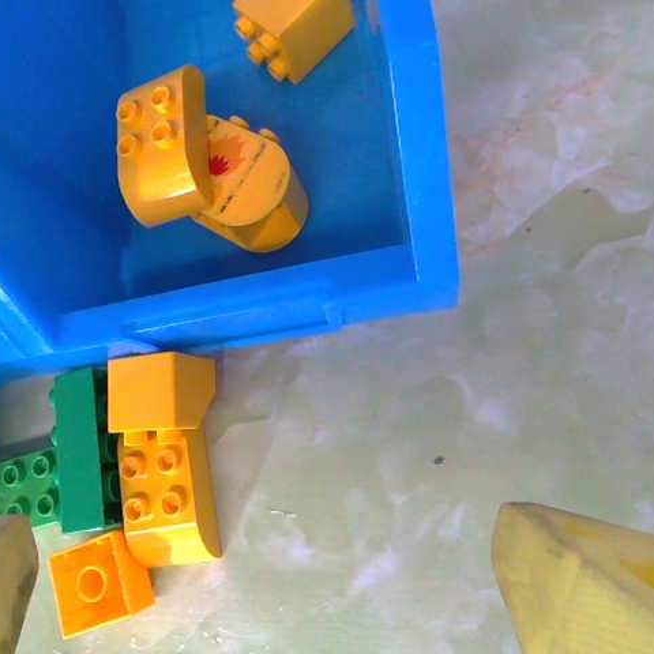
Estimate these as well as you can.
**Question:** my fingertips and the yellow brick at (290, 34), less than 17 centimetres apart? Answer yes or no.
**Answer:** No

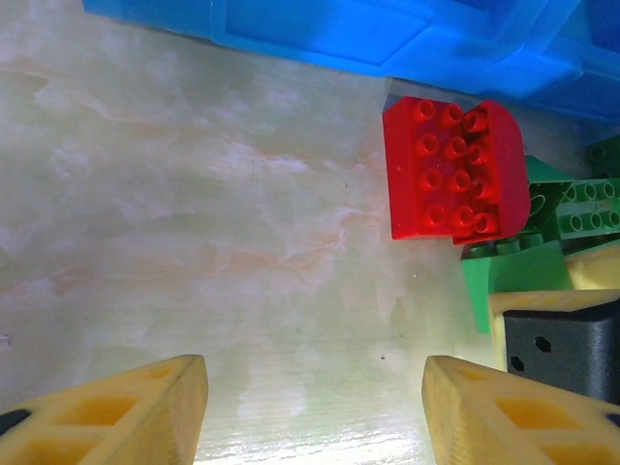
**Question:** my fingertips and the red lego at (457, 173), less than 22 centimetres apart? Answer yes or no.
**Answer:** Yes

